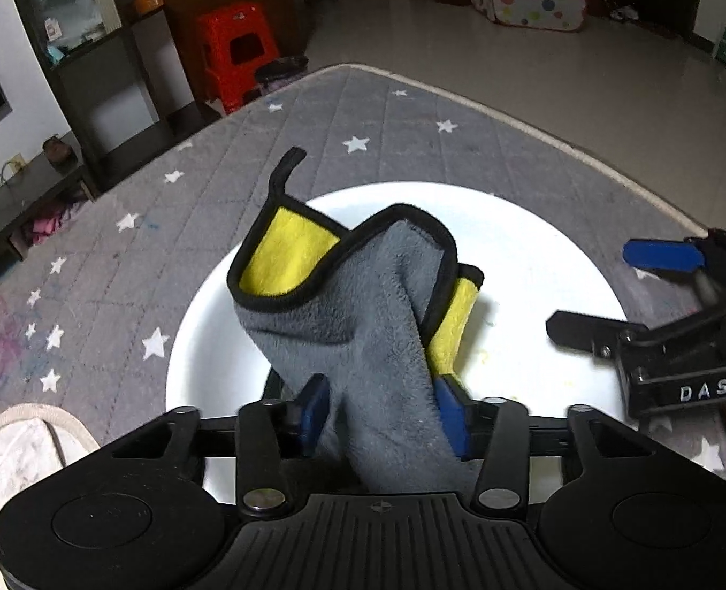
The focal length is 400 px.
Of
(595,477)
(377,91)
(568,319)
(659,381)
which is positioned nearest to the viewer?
(595,477)

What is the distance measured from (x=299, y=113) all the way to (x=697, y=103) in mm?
2684

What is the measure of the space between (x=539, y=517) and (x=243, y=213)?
30.5cm

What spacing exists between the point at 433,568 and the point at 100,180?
190.0cm

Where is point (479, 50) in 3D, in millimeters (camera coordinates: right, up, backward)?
(696, 1498, -2040)

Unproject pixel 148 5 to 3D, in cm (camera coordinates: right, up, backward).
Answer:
(-101.1, 132.3, -128.0)

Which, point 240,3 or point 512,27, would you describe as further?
point 512,27

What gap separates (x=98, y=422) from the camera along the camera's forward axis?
21.4cm

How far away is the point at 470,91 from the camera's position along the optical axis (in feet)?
5.60

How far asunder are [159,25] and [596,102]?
224.8 centimetres

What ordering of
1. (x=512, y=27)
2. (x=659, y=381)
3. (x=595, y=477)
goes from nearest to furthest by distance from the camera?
(x=595, y=477) → (x=659, y=381) → (x=512, y=27)

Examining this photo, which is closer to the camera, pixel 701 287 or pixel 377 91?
pixel 701 287

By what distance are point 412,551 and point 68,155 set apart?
190.2cm

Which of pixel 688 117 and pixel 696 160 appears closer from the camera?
pixel 696 160

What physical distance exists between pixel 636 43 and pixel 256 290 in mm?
3687

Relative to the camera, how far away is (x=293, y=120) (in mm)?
394

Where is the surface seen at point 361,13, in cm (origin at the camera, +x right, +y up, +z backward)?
(-3.5, 233.3, -272.8)

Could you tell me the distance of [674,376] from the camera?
0.11 metres

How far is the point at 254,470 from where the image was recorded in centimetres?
7.0

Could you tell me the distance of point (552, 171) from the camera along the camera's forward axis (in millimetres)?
301

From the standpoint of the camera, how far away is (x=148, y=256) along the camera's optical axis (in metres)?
0.30

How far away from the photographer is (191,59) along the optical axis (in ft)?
5.58

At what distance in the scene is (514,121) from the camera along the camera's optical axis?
347mm
